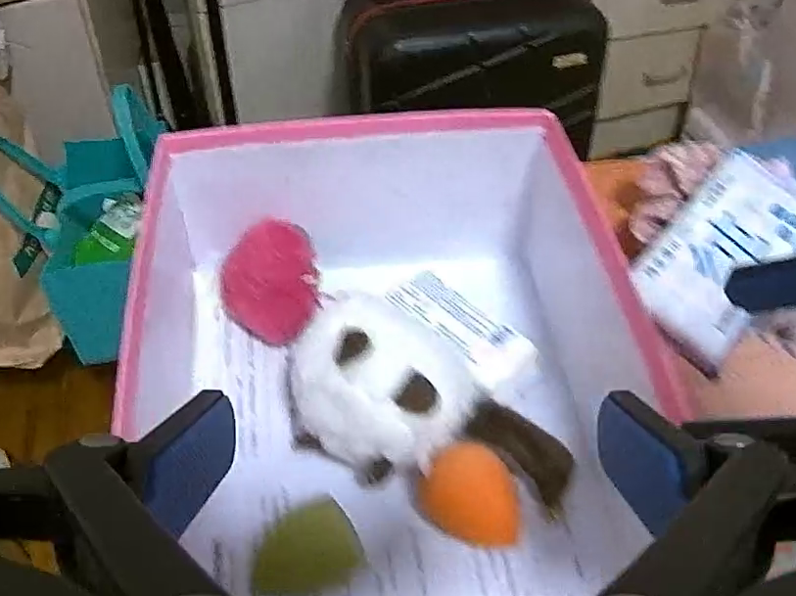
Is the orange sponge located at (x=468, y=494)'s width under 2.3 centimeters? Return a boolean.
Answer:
false
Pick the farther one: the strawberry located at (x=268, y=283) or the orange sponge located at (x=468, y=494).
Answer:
the strawberry
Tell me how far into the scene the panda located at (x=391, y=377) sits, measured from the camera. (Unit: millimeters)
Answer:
about 304 millimeters
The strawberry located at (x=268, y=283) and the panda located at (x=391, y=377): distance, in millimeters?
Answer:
about 103 millimeters
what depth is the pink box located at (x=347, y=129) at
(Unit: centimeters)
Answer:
about 36.6 centimeters
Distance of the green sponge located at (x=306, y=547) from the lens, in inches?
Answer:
about 11.1 inches
